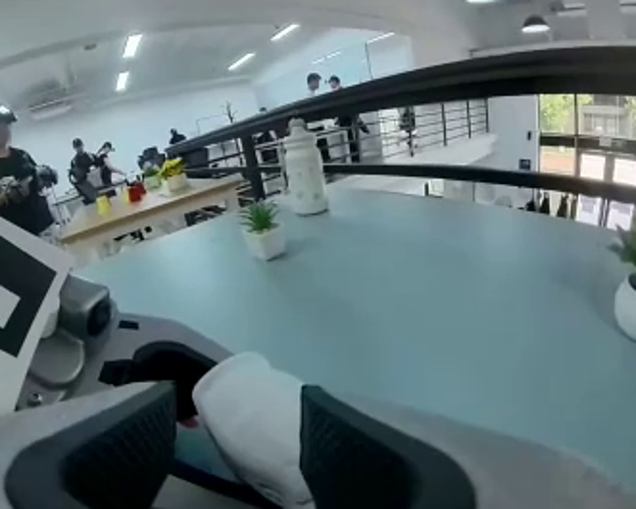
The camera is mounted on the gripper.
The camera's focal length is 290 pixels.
How much farther into the scene does the lid near <254, 431> lie than the spot at pixel <402, 427>?
A: 3.5 centimetres B: 6.7 centimetres C: 12.9 centimetres D: 1.8 centimetres
Answer:
A
How much farther into the scene does the spot at pixel <417, 27> lie than the spot at pixel <116, 271>?
A: 770.7 centimetres B: 365.7 centimetres
Answer:
B
How much farther into the scene does the spot at pixel <364, 8> lie than the spot at pixel <394, 302>?
A: 612.0 centimetres B: 307.3 centimetres C: 1218.7 centimetres D: 154.3 centimetres
Answer:
B
Camera-to-spot at pixel <210, 102> range?
A: 287.3 centimetres B: 477.9 centimetres C: 172.7 centimetres
Answer:
B
Give me the depth of the spot at pixel <33, 8>.
A: 120.4 centimetres B: 26.3 centimetres C: 257.5 centimetres D: 56.3 centimetres
Answer:
A
Tell me the distance between the spot at pixel <417, 27> and the lid near <254, 431>.
A: 885.2 centimetres B: 575.6 centimetres
Answer:
B
